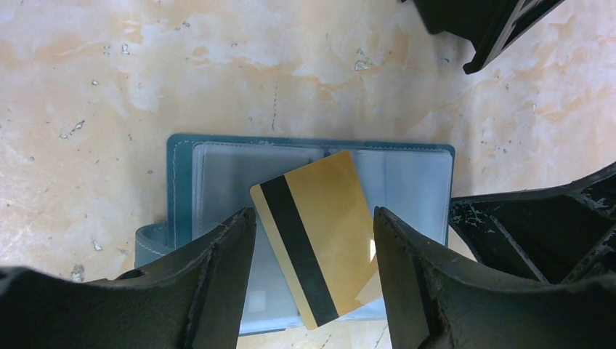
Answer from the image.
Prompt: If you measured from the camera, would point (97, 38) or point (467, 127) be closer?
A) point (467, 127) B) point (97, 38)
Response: B)

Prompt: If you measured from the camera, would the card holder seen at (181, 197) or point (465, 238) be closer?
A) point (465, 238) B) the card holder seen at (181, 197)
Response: B)

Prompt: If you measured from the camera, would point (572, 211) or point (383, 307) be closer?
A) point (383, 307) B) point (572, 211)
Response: B)

